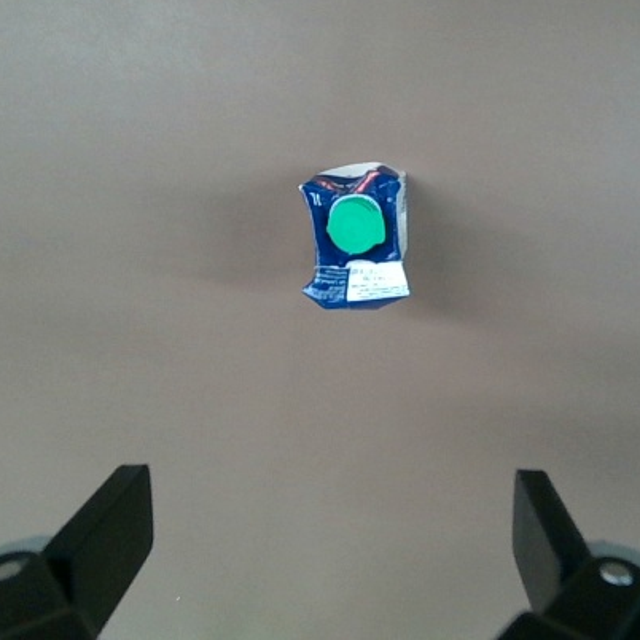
the green cap distance to camera - 0.352 m
breadth of the green cap - 0.033 m
